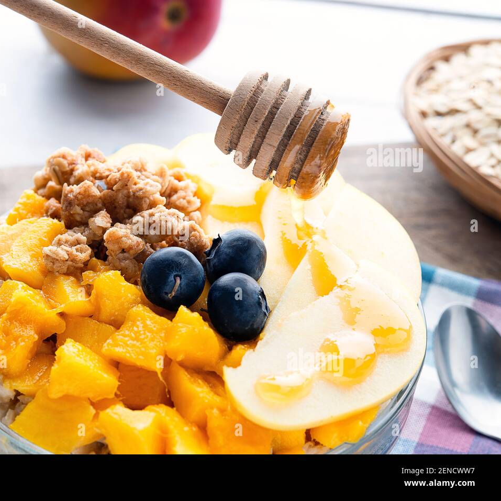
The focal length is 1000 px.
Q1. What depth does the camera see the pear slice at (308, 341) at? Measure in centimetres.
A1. 27.7 centimetres

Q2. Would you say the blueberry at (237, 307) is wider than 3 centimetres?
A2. no

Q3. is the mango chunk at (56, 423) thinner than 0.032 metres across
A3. yes

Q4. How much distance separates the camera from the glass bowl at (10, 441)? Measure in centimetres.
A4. 27.0 centimetres

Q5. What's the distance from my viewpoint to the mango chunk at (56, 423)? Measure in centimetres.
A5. 26.8 centimetres

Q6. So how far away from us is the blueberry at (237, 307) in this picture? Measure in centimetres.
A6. 27.6 centimetres

